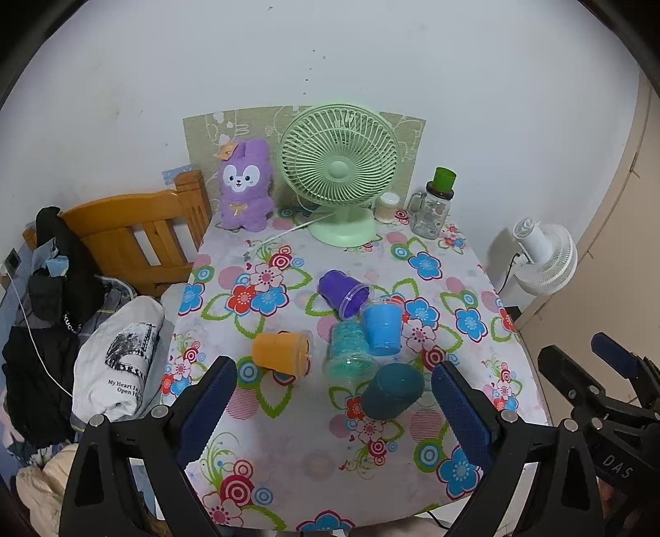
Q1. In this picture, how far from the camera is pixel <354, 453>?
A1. It's 12.3 in away.

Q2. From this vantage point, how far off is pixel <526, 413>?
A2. Roughly 13.4 in from the viewpoint.

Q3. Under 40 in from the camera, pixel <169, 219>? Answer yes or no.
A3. yes

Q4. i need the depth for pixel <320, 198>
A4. 18.6 in, roughly.

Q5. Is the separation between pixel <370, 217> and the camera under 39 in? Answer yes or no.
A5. yes

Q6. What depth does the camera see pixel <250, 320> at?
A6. Close to 17.6 in.

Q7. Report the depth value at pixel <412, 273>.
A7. Approximately 21.8 in.

